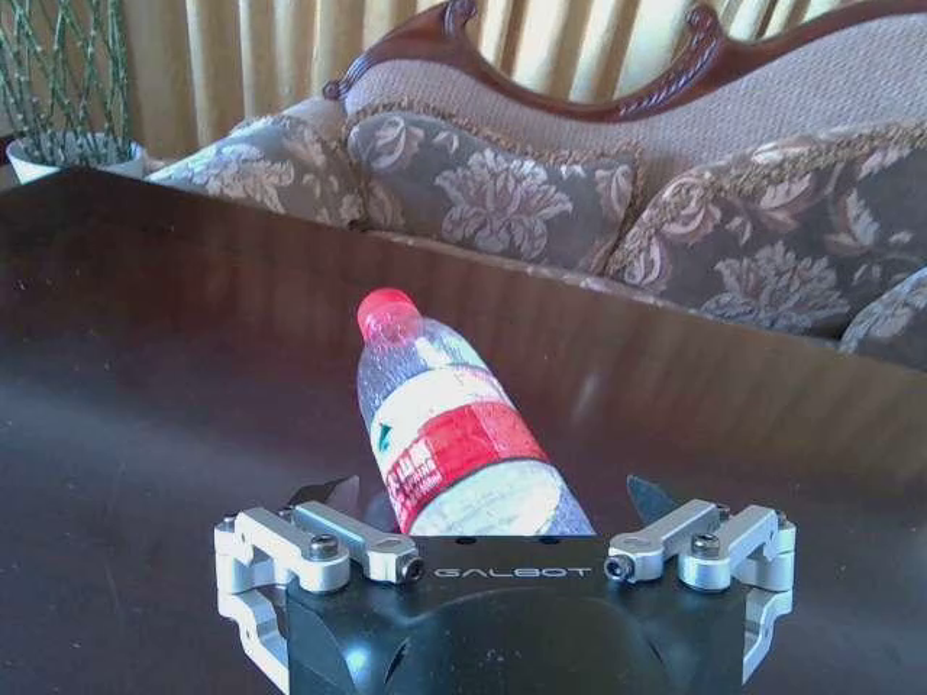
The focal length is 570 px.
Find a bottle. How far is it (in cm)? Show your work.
Position in the image: (456, 442)
Edge pixels: (383, 478), (507, 396)
Apparent size = √((507 − 383)² + (478 − 396)²) = 149 px
Actual size ≈ 6.0 cm
Depth = focal length × actual size / apparent size = 570 × 6.0 / 149 = 23.0 cm
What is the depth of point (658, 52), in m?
1.790
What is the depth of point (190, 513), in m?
0.238
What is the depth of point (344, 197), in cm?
129.9
